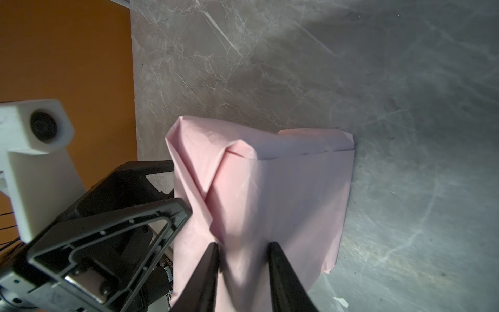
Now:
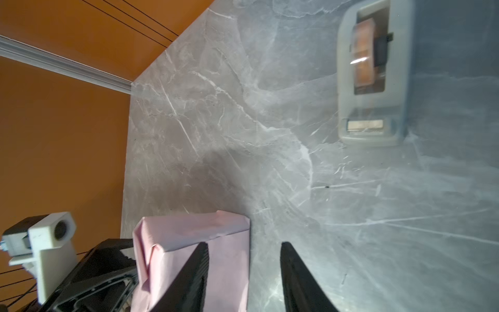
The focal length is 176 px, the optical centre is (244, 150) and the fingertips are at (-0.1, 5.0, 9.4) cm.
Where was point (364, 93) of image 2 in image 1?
out of view
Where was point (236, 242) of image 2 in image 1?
[343, 166]
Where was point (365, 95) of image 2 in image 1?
out of view
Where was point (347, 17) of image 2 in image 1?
out of view
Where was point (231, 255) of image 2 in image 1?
[336, 186]
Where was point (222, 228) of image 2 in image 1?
[325, 141]
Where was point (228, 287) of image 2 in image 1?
[321, 235]
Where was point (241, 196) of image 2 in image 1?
[333, 100]
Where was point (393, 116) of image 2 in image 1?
out of view
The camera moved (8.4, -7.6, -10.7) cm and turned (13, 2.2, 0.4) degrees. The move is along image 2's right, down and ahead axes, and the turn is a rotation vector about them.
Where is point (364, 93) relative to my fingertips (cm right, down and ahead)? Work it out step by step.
Same point in image 1: out of view, so can't triangulate
Depth by eye ~ 15.8 cm
Right of the camera ~ 10.9 cm
Down from the camera ~ -4.8 cm
Offset = (right, down, depth) - fingertips = (10.9, -4.8, 15.8) - (-0.1, 5.0, 9.4) = (11.0, -9.8, 6.4) cm
Between the fingers? no
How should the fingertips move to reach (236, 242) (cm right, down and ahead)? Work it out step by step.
Same point in image 1: (343, 166)
Lens distortion: small
Corrected for the turn = (343, 166) rotated by (-13, -2.2, -0.4) degrees = (339, 206)
Shift in x = 339 - 236 = 103 px
Pixels from centre = 339 - 244 = 95 px
Depth = (focal length * move right - pixels from centre * move ahead) / shift = (176 * 8.4 - 95 * (-10.7)) / 103 = (1478.4 - (-1016.5)) / 103 = 2494.9 / 103 = 24.2 cm
Right of the camera ~ -1.1 cm
Down from the camera ~ 11.9 cm
Offset = (right, down, depth) - fingertips = (-1.1, 11.9, 24.2) - (-0.1, 5.0, 9.4) = (-1.0, 6.9, 14.8) cm
Between the fingers? no
